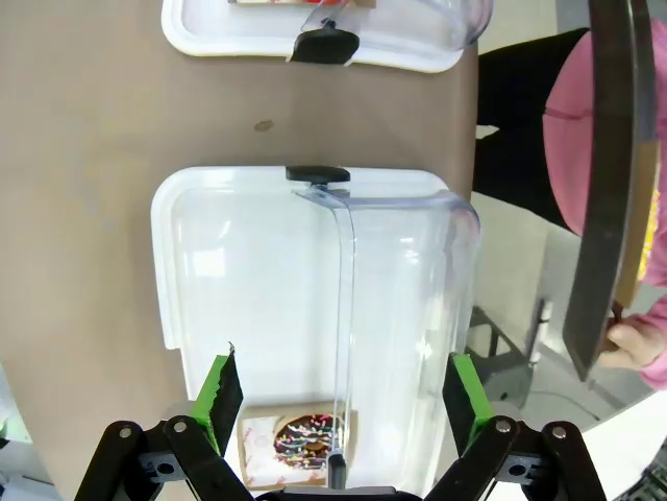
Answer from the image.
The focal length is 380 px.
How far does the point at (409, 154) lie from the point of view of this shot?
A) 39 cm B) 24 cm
A
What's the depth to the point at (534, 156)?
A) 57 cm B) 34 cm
A
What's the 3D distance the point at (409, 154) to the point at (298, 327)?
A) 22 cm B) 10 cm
A
